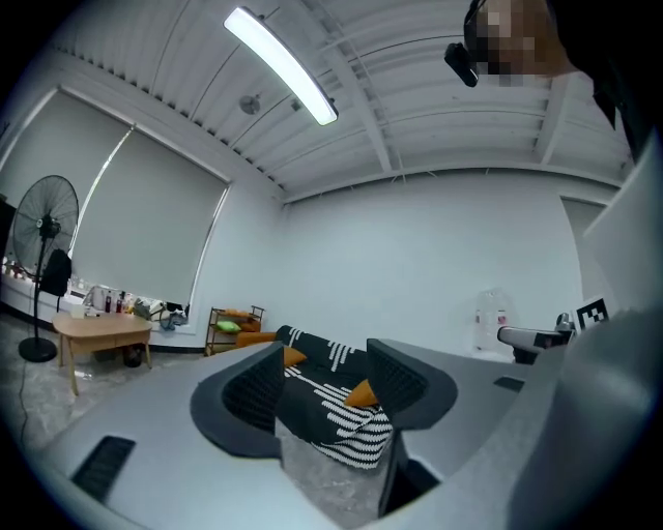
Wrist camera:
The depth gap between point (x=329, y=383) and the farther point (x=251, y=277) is 3.8 feet.
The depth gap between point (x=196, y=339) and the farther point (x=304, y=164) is 1.5 feet.
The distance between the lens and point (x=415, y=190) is 5.4 feet.
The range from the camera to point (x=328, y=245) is 6.8 feet.
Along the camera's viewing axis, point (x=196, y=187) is 5.4 feet out.
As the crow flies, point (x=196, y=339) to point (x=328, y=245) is 7.1 feet.
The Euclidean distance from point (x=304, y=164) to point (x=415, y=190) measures 5.1 feet.
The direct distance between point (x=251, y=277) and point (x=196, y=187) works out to 5.1 feet.
